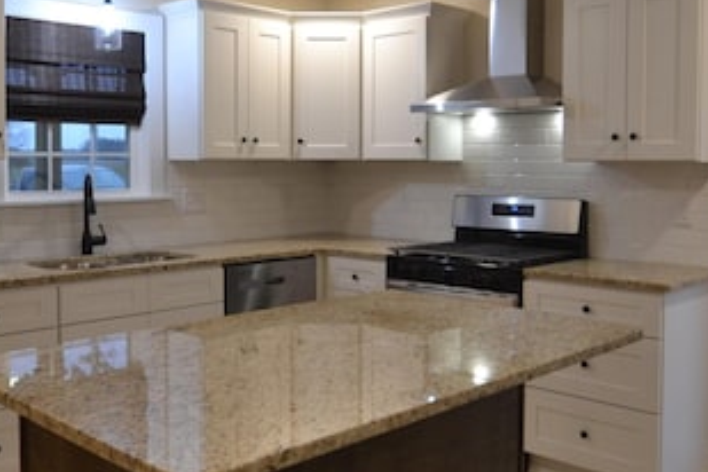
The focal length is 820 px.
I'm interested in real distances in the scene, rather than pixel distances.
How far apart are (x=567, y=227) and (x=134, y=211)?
2.25 metres

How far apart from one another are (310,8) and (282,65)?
75 cm

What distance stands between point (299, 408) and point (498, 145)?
314 centimetres

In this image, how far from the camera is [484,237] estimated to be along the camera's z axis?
4448 mm

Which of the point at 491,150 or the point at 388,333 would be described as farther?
the point at 491,150

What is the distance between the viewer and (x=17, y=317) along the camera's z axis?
132 inches

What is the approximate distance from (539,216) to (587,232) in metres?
0.26

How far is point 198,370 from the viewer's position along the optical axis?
5.93 feet

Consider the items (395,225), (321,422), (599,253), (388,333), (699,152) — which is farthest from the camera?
(395,225)

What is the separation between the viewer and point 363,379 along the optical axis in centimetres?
171

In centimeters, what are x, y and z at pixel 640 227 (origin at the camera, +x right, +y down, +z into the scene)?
(136, -4, 388)

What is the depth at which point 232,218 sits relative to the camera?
190 inches

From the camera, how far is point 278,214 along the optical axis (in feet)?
16.7

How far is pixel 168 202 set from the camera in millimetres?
4519

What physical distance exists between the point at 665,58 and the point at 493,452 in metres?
2.03

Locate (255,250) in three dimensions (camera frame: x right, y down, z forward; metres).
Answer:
(-0.51, 0.07, 4.30)

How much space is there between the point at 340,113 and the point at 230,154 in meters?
0.68

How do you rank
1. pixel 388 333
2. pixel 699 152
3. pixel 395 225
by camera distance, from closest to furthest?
pixel 388 333
pixel 699 152
pixel 395 225

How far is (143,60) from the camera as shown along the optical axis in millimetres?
4370

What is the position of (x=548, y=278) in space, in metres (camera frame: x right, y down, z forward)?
(0.84, 0.18, 3.52)

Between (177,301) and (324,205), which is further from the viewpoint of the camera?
(324,205)

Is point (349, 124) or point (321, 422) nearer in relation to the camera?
point (321, 422)

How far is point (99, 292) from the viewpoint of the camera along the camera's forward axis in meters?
3.57
